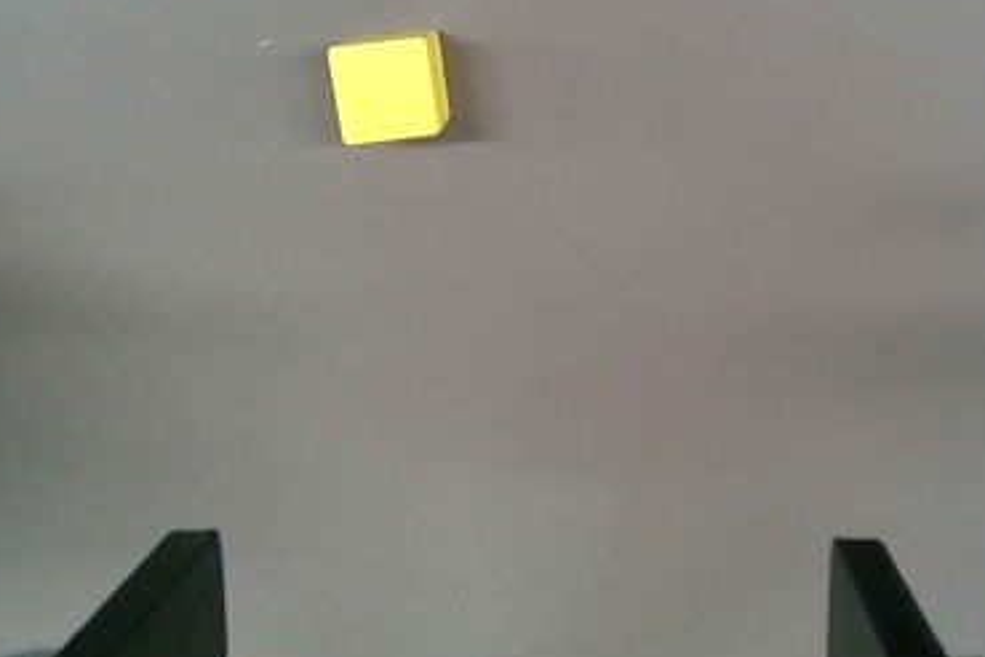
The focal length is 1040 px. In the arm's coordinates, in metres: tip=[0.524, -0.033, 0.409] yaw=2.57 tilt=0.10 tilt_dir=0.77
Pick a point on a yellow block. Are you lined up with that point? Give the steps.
Yellow block: pixel (388, 78)
Spot straight below the gripper: (594, 137)
Error right in the picture ≈ -0.102 m
Error up in the picture ≈ 0.038 m
Picture right, in the arm's axes = (cos(yaw), sin(yaw)) = (cos(2.57), sin(2.57)) = (-0.841, 0.541)
Picture up, in the arm's axes = (-sin(yaw), cos(yaw)) = (-0.541, -0.841)
Move = error right · picture right + error up · picture up = -0.102 · (-0.841, 0.541) + 0.038 · (-0.541, -0.841) = (0.065, -0.087) m
Target = tip + move = (0.524, -0.033) + (0.065, -0.087) = (0.589, -0.120) m
Distance to move = √(0.065² + (-0.087)²) = 0.109 m
Lined up (within 0.02 m)? 0.109 ≥ 0.02, so no
